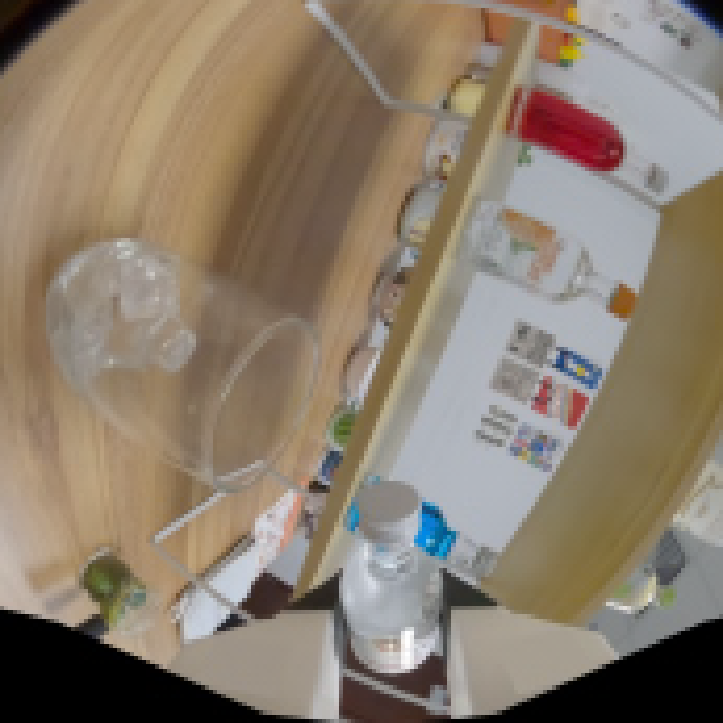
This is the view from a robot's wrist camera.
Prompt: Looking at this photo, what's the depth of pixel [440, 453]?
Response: 206.2 centimetres.

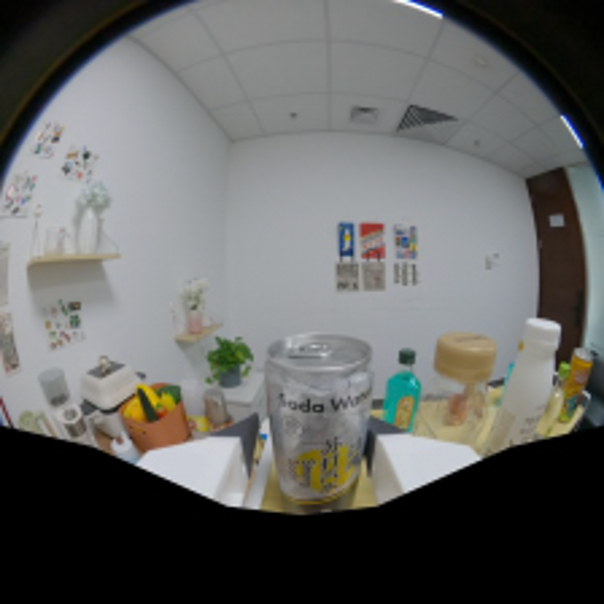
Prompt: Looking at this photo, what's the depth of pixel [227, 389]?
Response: 127.9 centimetres.

